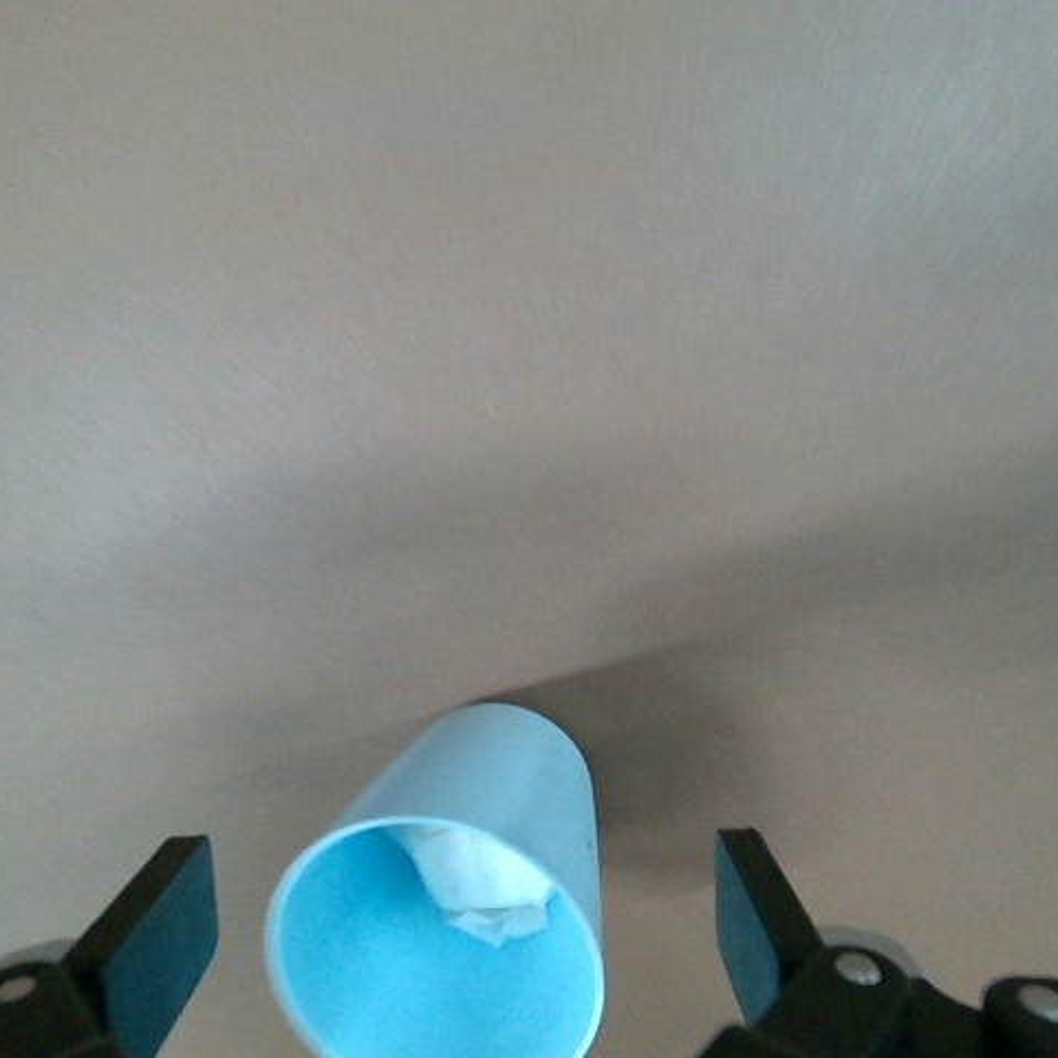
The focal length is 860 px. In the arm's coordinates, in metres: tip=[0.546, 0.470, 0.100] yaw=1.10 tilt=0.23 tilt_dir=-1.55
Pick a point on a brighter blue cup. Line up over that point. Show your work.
Brighter blue cup: pixel (375, 979)
Spot straight below the gripper: (484, 809)
Error right in the picture ≈ -0.030 m
Error up in the picture ≈ -0.053 m
Picture right, in the arm's axes = (cos(yaw), sin(yaw)) = (cos(1.10), sin(1.10)) = (0.454, 0.891)
Picture up, in the arm's axes = (-sin(yaw), cos(yaw)) = (-0.891, 0.454)
Move = error right × picture right + error up × picture up = -0.030 × (0.454, 0.891) + (-0.053) × (-0.891, 0.454) = (0.034, -0.051) m
Goal = tip + move = (0.546, 0.470) + (0.034, -0.051) = (0.580, 0.419) m
Length of the move = √(0.034² + (-0.051)²) = 0.061 m
Lined up before the move (within 0.02 m)? 0.061 ≥ 0.02, so no
